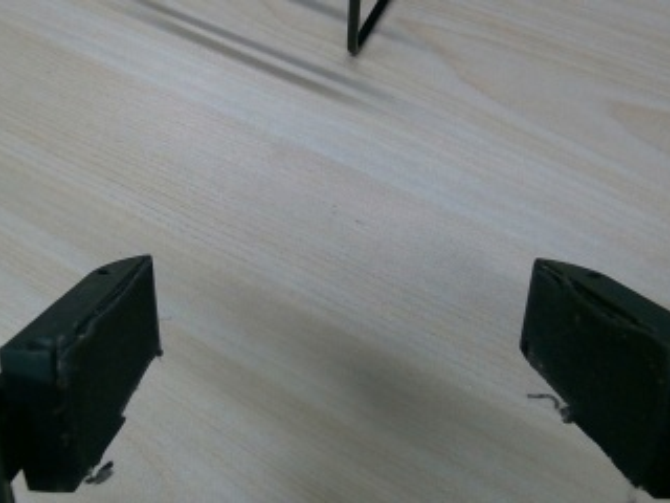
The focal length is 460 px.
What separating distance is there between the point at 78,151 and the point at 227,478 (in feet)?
0.445

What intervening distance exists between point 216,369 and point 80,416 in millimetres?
88

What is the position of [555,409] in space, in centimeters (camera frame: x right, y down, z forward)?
(6.9, 4.9, 14.8)

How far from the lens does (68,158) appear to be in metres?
0.174

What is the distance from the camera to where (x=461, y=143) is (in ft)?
0.572

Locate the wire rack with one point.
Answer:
(354, 30)

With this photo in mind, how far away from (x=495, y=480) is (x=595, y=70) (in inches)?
6.09

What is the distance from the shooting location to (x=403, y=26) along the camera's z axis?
0.190m

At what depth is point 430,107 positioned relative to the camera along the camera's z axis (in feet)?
0.587

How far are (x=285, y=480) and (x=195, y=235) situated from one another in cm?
8.8

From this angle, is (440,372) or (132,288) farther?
(440,372)

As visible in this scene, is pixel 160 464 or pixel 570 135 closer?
pixel 160 464

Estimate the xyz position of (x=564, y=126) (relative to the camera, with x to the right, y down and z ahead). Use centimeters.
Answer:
(8.5, -4.7, 17.6)

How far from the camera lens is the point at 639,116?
17.7 cm

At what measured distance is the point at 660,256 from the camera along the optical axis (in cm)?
16.2

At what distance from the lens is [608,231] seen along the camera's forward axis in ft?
0.539

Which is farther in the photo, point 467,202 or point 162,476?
point 467,202

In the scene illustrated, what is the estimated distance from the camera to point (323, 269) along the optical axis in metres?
0.161
